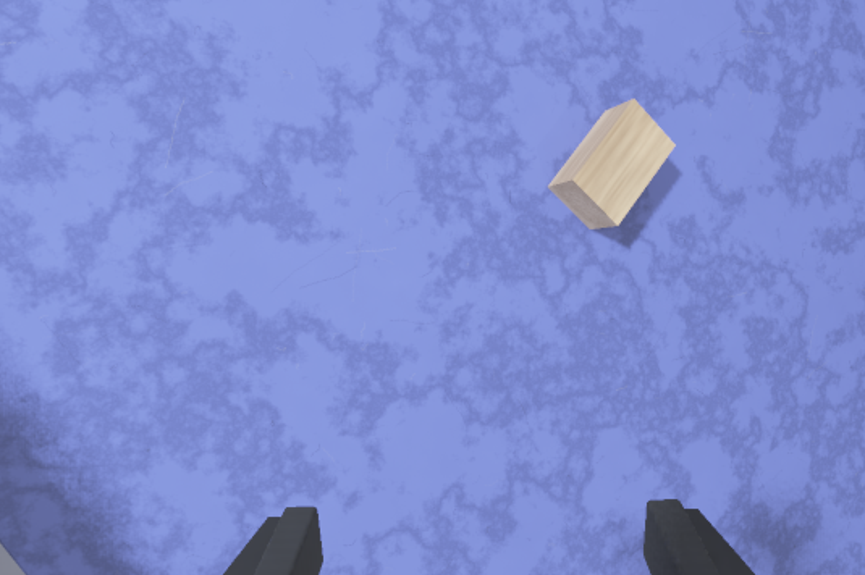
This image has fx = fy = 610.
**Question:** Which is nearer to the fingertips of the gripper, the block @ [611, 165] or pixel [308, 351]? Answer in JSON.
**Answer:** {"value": "pixel [308, 351]"}

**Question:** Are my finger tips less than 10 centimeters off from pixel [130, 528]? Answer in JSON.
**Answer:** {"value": false}

